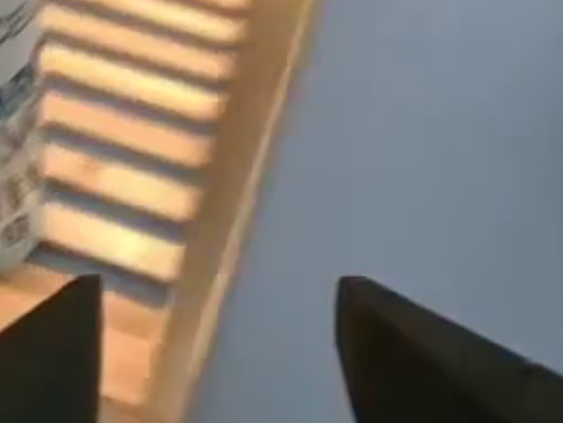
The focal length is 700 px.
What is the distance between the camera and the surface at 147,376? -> 19.5 centimetres
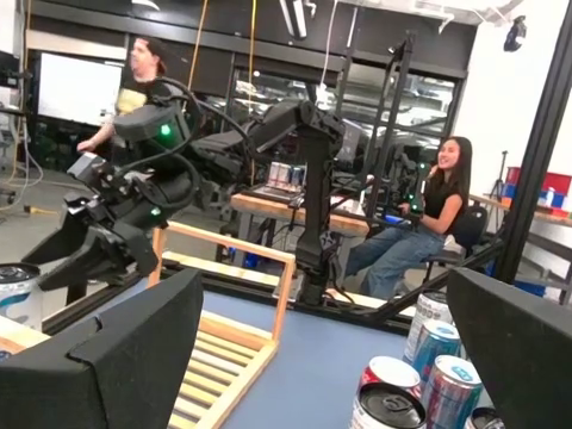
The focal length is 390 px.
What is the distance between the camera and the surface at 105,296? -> 69.1 centimetres
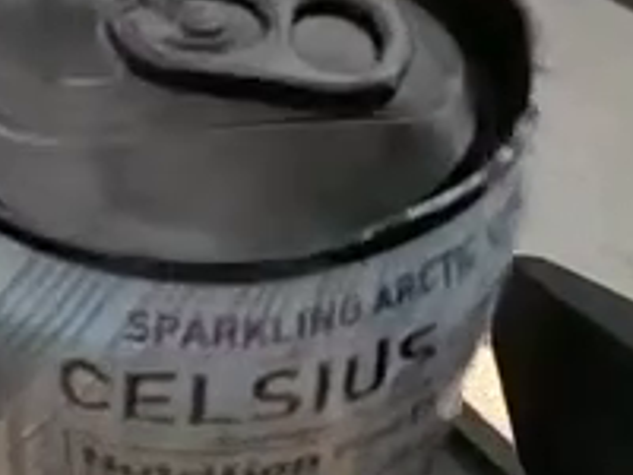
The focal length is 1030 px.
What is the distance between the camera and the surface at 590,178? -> 146.1 centimetres
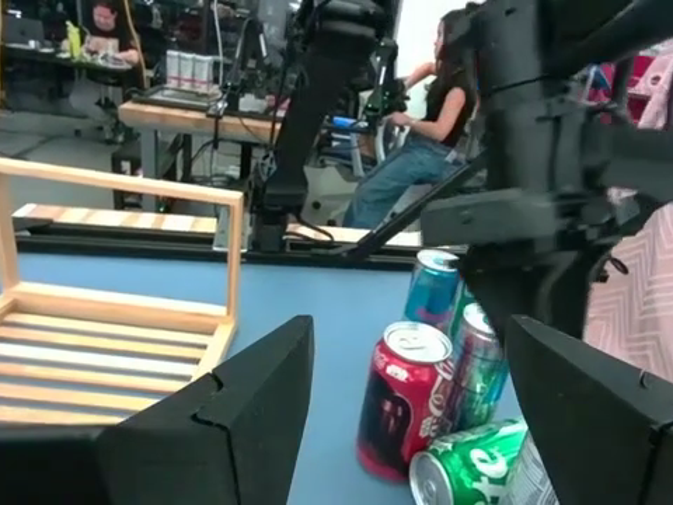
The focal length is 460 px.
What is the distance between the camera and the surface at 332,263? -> 72.6 centimetres
